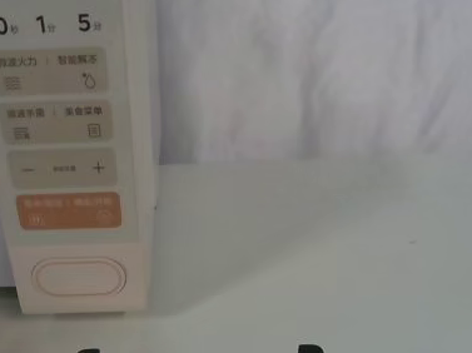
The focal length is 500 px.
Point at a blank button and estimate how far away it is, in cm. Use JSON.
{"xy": [78, 277], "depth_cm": 30.1}
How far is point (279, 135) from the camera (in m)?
0.63
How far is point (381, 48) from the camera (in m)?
0.58
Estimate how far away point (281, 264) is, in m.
0.38
